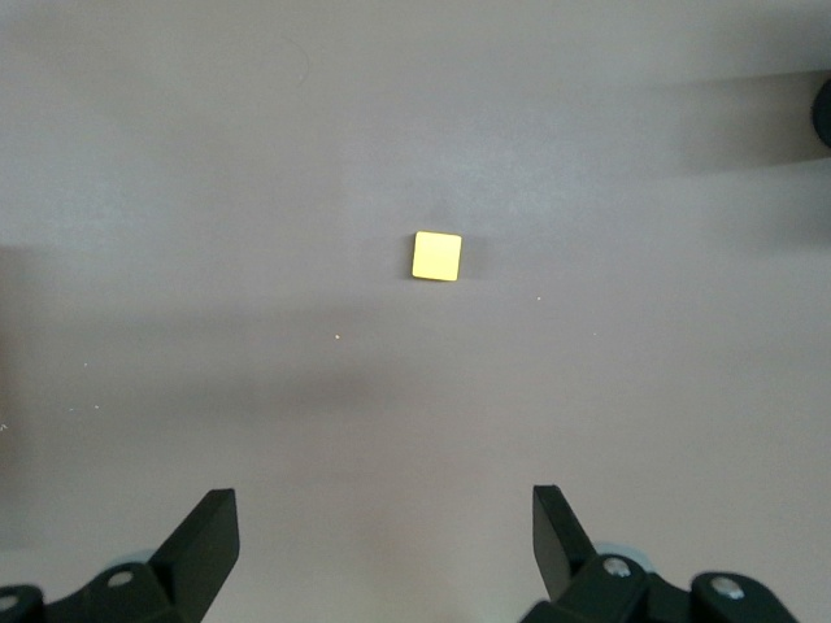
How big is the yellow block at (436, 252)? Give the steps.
Actual size ≈ 4.8 cm
Edge pixels: (434, 278), (439, 234)
Size in the image = √((439 − 434)² + (278 − 234)²) = 44 px
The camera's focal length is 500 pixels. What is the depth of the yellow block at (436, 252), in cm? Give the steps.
Depth = focal length × actual size ÷ size in the image = 500 × 4.8 ÷ 44 = 54.5 cm
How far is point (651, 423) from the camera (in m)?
0.620
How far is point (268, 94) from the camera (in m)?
0.564
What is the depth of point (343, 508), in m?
0.638
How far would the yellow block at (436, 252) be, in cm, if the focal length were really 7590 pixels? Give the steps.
Depth = focal length × actual size ÷ size in the image = 7590 × 4.8 ÷ 44 = 828.0 cm
